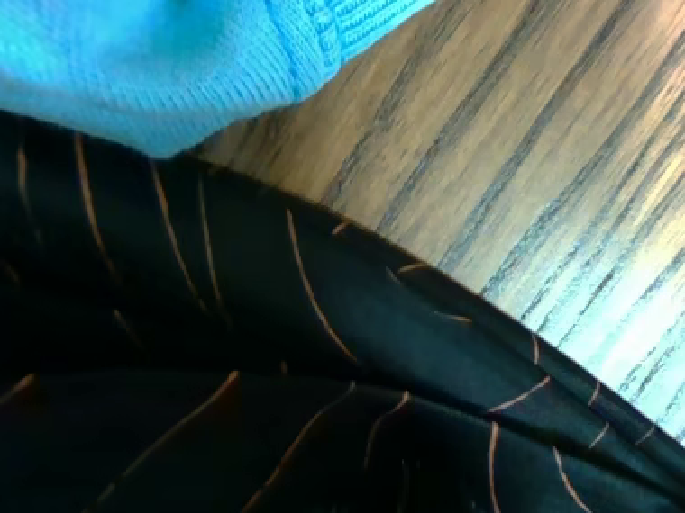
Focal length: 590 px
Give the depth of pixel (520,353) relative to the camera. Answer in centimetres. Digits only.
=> 9
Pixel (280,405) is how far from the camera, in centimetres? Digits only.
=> 9
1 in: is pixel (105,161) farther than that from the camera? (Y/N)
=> Y
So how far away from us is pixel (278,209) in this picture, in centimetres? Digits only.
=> 8
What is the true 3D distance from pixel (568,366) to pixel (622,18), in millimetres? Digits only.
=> 54
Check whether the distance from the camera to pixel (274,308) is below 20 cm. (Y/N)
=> Y
